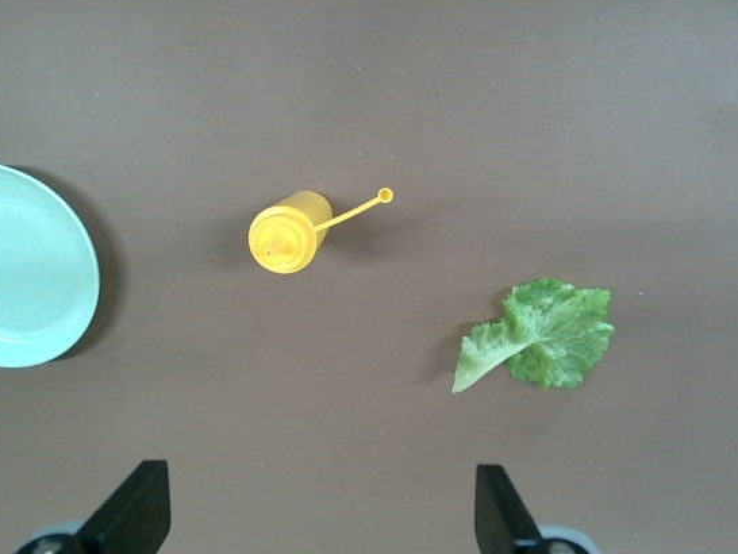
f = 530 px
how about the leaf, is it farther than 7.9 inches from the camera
yes
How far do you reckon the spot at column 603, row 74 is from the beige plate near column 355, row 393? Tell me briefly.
I can't tell, because I don't see any beige plate.
